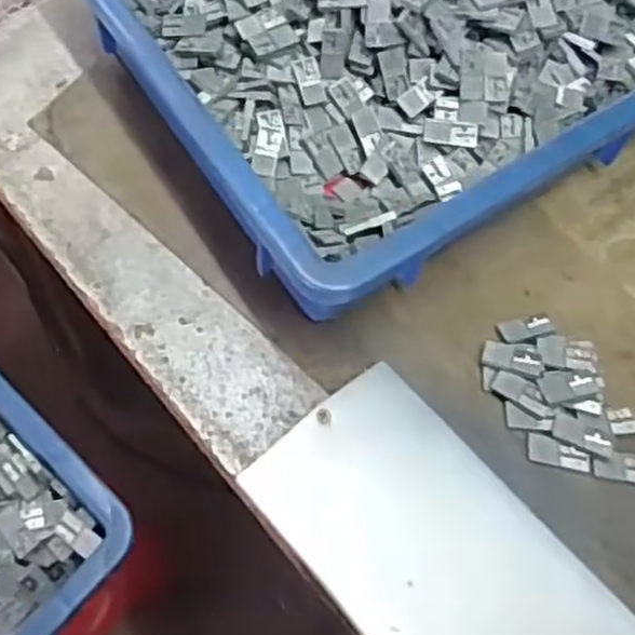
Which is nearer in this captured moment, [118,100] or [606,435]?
[606,435]

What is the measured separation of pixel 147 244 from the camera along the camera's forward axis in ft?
1.462

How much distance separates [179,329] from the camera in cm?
42.6

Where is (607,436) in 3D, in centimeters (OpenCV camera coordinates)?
(13.8, 5.4, 41.8)

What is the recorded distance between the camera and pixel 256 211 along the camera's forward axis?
0.371m

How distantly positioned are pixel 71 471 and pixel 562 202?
1.093ft

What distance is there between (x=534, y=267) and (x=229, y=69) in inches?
8.18

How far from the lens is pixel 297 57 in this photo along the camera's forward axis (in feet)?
1.488

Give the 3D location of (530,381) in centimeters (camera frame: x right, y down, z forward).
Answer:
(10.5, 2.9, 42.3)

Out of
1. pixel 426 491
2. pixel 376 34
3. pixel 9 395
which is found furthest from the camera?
pixel 9 395

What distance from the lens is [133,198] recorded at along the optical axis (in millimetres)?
456

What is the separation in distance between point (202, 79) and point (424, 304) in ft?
0.597

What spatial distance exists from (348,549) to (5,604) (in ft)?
0.718

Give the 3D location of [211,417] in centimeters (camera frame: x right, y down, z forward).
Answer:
(-5.4, 4.8, 40.9)

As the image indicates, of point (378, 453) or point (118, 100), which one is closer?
point (378, 453)

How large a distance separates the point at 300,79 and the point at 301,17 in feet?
0.121

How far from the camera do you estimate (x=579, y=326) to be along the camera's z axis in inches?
17.67

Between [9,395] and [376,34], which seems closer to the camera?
[376,34]

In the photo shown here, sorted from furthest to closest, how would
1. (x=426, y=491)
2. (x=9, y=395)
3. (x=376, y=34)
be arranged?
(x=9, y=395)
(x=376, y=34)
(x=426, y=491)

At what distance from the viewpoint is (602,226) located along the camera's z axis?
480 mm

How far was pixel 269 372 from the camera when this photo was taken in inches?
16.61

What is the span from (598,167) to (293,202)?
0.629 feet

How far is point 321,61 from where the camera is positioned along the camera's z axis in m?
0.454
